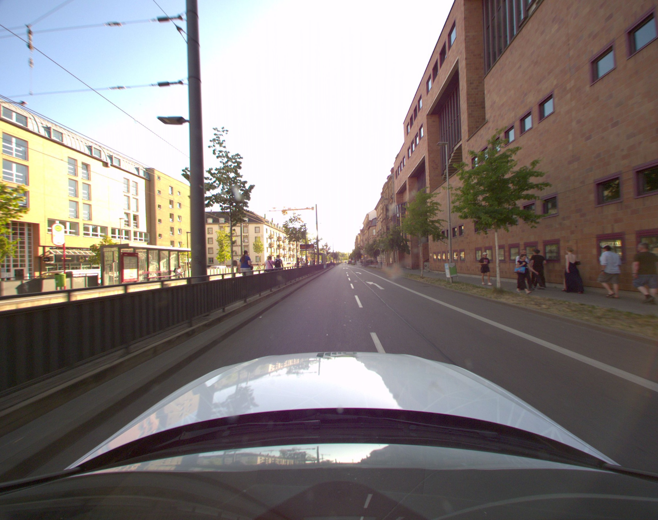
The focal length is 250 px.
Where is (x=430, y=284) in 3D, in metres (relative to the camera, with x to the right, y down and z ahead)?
(6.13, 1.62, 15.50)

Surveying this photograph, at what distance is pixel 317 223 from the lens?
35853mm

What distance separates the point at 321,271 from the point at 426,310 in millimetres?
26338

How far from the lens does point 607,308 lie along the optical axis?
6549 mm

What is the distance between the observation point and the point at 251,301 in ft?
25.9

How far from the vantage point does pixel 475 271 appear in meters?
17.6

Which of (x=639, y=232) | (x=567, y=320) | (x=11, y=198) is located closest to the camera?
(x=567, y=320)

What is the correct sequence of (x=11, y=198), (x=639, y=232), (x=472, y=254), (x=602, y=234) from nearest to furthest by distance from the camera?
(x=639, y=232) → (x=602, y=234) → (x=11, y=198) → (x=472, y=254)

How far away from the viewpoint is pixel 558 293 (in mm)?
9147

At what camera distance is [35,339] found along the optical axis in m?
2.38

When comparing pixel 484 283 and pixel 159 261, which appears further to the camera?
pixel 159 261

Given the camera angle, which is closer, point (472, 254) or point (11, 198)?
point (11, 198)

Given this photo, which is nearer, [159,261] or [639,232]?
[639,232]

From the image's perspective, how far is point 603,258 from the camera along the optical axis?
8.11 m

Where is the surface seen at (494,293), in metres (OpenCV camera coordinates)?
(6.58, 1.43, 10.08)

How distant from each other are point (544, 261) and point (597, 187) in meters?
3.21

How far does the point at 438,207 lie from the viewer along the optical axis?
65.8 feet

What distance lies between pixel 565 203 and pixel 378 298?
865cm

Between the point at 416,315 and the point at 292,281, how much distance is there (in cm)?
1000

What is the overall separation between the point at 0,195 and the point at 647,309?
2222cm

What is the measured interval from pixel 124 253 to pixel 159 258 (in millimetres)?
3556

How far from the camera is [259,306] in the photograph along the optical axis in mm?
7890

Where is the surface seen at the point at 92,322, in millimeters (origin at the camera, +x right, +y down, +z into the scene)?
(-2871, 744, 2928)
